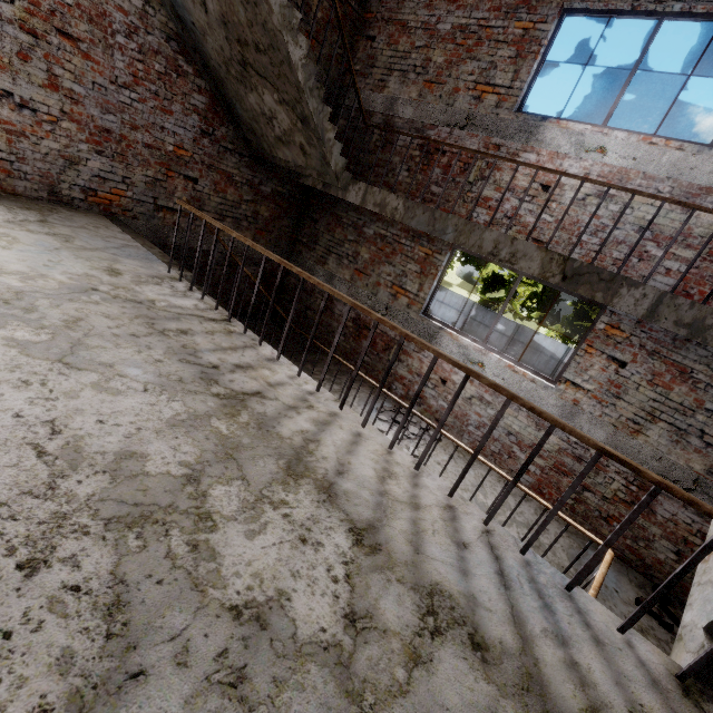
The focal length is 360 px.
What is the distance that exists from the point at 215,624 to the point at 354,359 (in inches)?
262

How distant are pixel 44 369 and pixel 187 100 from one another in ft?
17.6

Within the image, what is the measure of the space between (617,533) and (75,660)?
2.28m

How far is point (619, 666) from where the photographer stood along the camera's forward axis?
1.67 metres

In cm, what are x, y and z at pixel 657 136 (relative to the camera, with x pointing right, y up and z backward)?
(398, 290, -470)

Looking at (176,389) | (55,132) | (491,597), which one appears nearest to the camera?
(491,597)

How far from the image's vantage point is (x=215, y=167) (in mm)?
6301

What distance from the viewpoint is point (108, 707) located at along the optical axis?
0.98 meters

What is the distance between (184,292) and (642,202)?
5.90 meters

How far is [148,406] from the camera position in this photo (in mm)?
2074

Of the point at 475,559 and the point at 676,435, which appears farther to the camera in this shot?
the point at 676,435

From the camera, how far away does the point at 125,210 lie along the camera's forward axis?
561 cm

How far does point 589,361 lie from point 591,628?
4.35 metres

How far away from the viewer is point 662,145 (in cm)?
461

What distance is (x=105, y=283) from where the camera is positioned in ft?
10.8

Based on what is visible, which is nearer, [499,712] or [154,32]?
[499,712]

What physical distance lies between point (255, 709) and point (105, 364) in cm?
202

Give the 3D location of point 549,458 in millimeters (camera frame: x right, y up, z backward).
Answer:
(3103, -1636, -5723)

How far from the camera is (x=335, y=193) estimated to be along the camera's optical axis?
5.73 meters

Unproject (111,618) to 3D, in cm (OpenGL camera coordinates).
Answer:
(-79, -84, -115)

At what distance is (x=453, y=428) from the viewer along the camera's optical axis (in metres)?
6.62

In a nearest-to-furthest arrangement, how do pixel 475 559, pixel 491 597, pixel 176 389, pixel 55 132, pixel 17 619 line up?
pixel 17 619 → pixel 491 597 → pixel 475 559 → pixel 176 389 → pixel 55 132

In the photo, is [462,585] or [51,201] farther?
[51,201]
